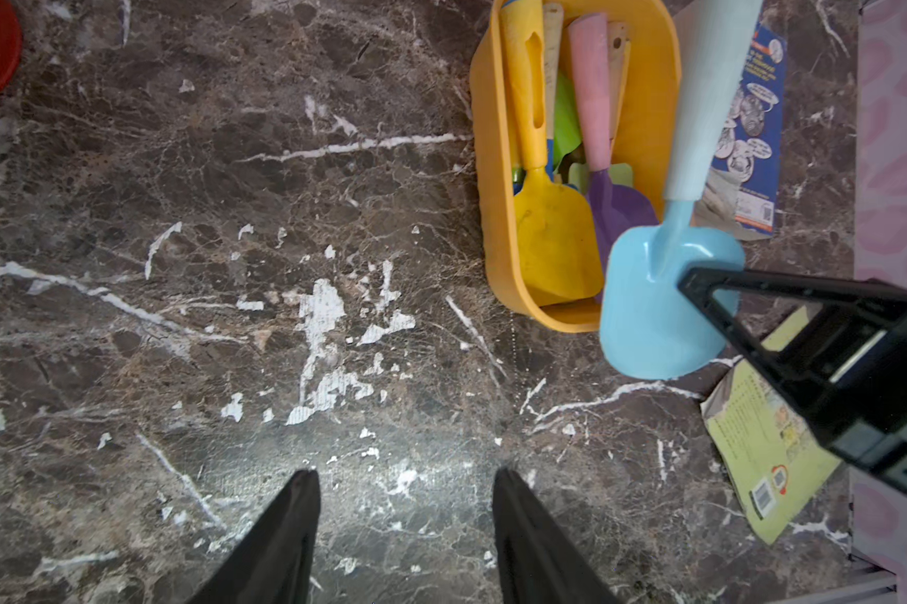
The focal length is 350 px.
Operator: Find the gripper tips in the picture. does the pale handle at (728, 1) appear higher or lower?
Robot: In the picture, the pale handle at (728, 1) appears higher than the gripper tips.
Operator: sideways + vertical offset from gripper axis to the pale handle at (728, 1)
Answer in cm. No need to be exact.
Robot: Move 15 cm right and 13 cm up.
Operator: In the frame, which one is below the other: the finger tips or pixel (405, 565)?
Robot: In the frame, pixel (405, 565) is below the finger tips.
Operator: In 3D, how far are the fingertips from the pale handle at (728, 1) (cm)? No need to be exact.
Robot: About 24 cm from the pale handle at (728, 1).
